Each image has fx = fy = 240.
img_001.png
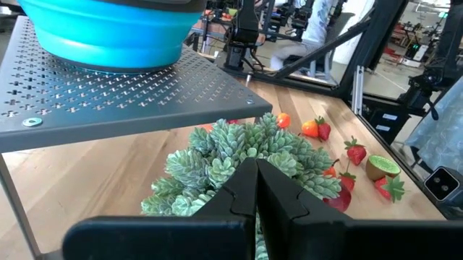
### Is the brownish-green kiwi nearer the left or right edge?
Right.

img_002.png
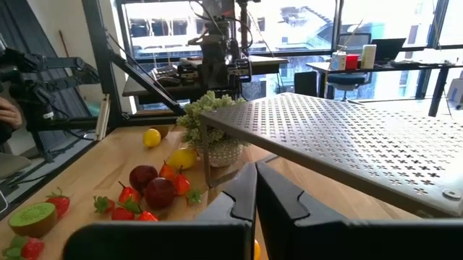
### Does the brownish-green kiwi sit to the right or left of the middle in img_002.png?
Left.

